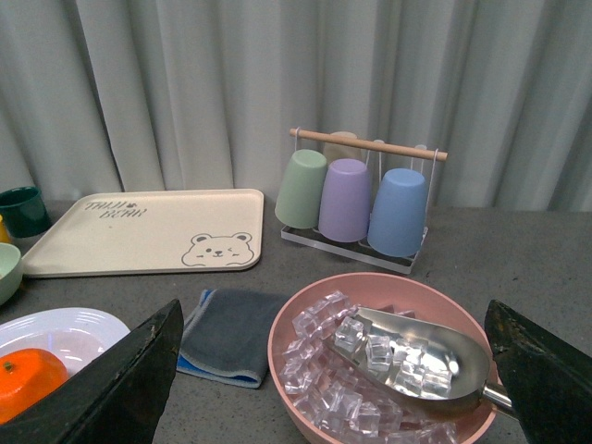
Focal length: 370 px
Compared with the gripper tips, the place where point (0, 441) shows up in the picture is lower.
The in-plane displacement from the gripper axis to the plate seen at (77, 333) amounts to 27.1 cm left and 26.0 cm down.
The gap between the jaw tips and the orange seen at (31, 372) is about 37.6 cm.
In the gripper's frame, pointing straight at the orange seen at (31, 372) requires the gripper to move down.
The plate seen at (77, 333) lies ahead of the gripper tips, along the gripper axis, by 23.8 cm.
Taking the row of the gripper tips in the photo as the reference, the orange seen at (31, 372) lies below it.
